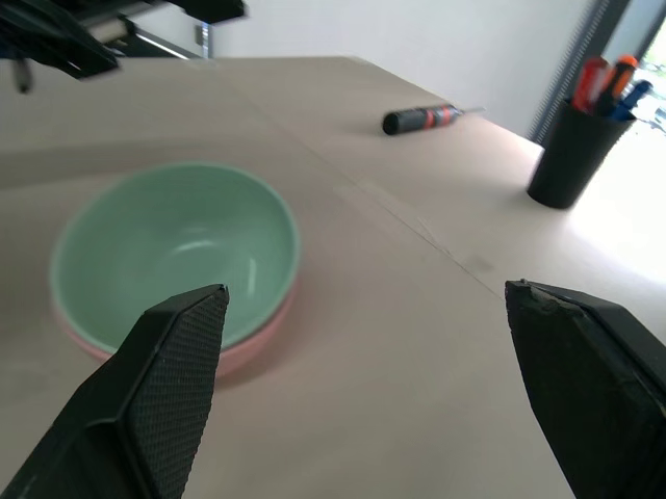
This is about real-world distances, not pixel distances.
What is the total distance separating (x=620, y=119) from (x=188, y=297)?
48.7 centimetres

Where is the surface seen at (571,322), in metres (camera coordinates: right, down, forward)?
(0.044, 0.013, 0.073)

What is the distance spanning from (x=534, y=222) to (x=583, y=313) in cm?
41.4

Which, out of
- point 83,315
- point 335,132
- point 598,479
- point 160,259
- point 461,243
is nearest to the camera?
point 598,479

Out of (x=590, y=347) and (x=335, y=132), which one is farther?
(x=335, y=132)

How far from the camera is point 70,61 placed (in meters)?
0.164

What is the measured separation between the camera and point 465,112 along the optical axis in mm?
735

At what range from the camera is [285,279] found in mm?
242

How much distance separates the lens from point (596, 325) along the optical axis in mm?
71

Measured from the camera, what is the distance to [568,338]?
7.4cm

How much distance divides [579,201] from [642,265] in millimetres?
116

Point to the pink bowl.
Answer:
[253, 347]

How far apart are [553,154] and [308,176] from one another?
276mm

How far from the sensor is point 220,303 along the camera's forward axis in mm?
96

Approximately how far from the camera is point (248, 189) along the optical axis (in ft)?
0.887

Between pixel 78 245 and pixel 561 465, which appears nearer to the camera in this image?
pixel 561 465

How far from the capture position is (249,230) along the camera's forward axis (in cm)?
28.7

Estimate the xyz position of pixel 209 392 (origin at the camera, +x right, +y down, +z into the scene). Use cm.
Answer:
(-2.6, 3.1, 8.8)
